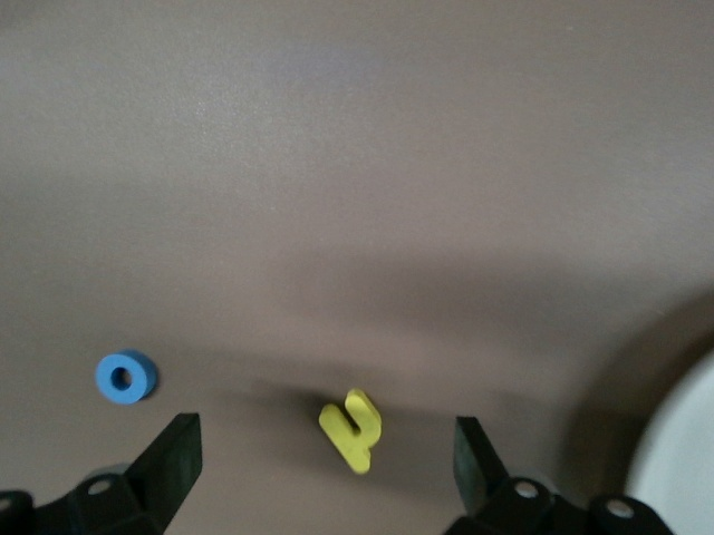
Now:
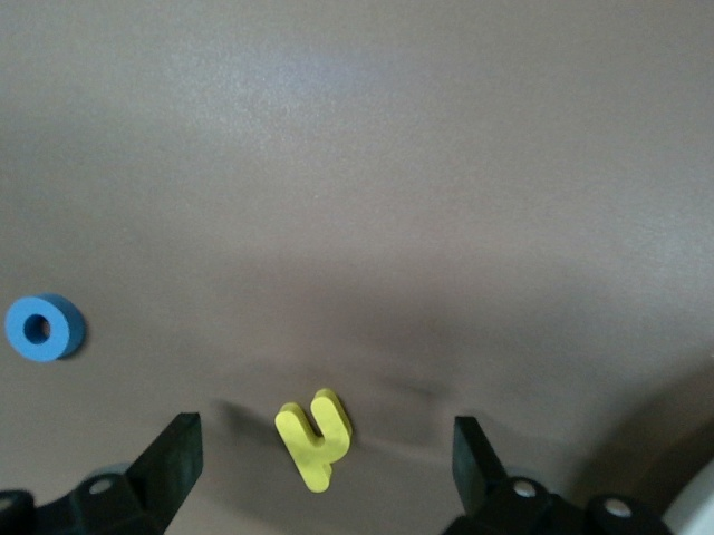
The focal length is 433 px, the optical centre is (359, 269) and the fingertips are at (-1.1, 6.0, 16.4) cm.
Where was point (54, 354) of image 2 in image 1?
[137, 396]
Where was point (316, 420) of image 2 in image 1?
[351, 416]
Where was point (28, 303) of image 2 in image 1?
[111, 360]
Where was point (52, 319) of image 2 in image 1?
[131, 368]
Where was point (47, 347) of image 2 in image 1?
[130, 391]
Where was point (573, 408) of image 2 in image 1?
[557, 372]
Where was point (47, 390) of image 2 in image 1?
[134, 425]
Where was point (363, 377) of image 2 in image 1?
[386, 368]
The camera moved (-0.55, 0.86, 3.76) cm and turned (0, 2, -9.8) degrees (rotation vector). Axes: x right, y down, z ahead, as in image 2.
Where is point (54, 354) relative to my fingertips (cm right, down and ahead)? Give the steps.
Match in image 1: (137, 396)
Lens distortion: small
Corrected for the turn = (137, 396) rotated by (0, -2, 9.8) degrees = (99, 357)
Parallax in x = 99 − 54 = 45 px
Pixels from centre = 99 − 359 = -260 px
Depth = (focal length × move right − pixels from centre × move ahead) ÷ parallax = (433 × (-0.55) − (-260) × 3.76) ÷ 45 = (-238.15 − (-977.6)) ÷ 45 = 739.45 ÷ 45 = 16.4 cm
Right of the camera ≈ -11.7 cm
Down from the camera ≈ 3.3 cm
From the fingertips = (right, down, depth) − fingertips = (-11.7, 3.3, 16.4) − (-1.1, 6.0, 16.4) = (-10.6, -2.7, 0.0) cm
Between the fingers? no
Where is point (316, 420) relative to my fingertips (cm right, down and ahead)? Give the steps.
Match in image 1: (351, 416)
Lens distortion: small
Corrected for the turn = (351, 416) rotated by (0, -2, 9.8) degrees = (311, 412)
Parallax in y = 412 − 420 = -8 px, too small to triangulate
Estimated depth ≈ 15.6 cm
Right of the camera = (x − centre x) × depth ÷ focal length = (316 − 359) × 15.6 ÷ 433 = -1.5 cm
Down from the camera = (y − centre y) × depth ÷ focal length = (420 − 269) × 15.6 ÷ 433 = 5.4 cm
From the fingertips = (right, down, depth) − fingertips = (-1.5, 5.4, 15.6) − (-1.1, 6.0, 16.4) = (-0.4, -0.6, -0.8) cm
Between the fingers? yes
